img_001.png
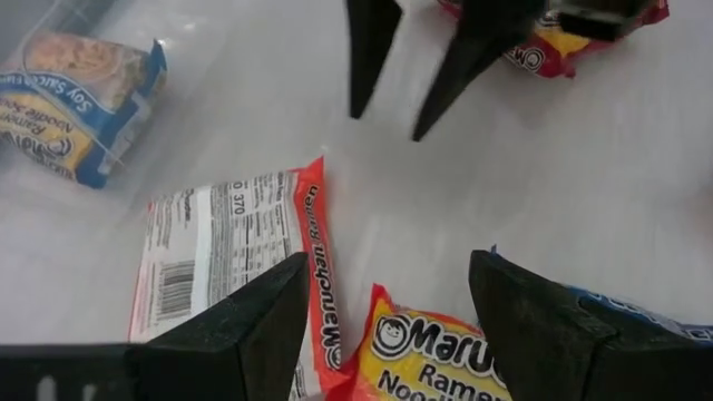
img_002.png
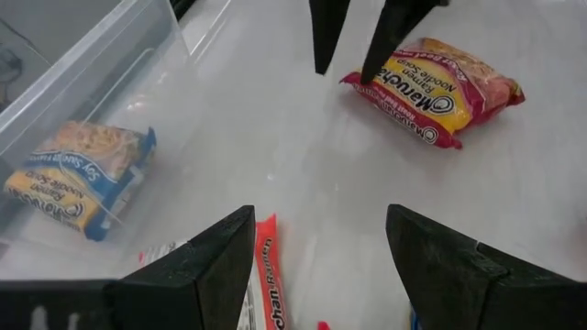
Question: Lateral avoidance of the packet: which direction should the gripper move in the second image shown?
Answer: Left.

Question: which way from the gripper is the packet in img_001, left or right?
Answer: Left.

